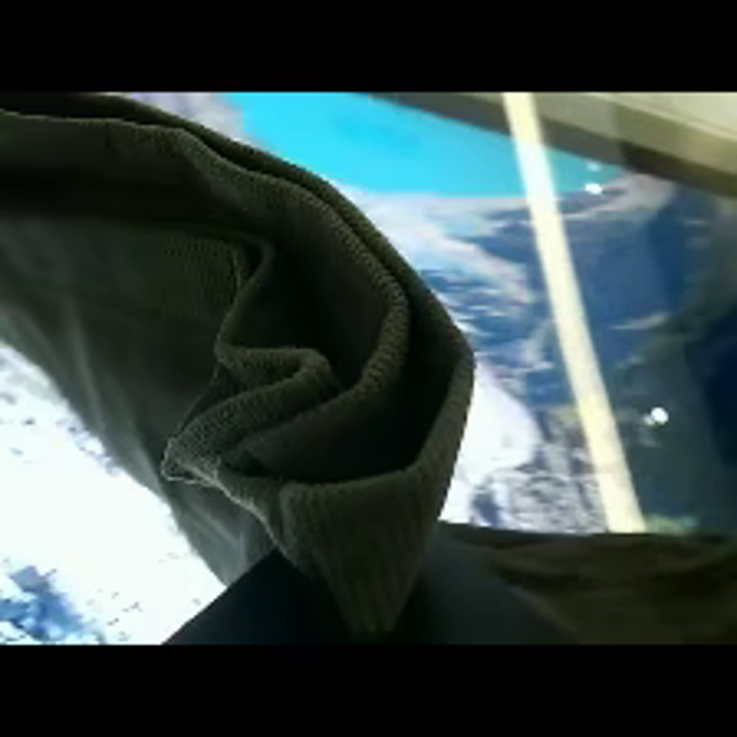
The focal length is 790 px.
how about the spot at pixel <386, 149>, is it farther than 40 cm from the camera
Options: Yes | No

Yes

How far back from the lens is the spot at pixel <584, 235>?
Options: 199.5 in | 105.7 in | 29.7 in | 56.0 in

29.7 in

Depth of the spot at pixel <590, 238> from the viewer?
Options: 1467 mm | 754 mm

754 mm

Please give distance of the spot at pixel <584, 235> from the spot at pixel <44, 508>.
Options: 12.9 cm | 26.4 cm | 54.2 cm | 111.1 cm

54.2 cm

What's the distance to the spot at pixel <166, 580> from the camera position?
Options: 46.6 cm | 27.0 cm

46.6 cm

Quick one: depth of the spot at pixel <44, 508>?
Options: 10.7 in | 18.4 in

18.4 in

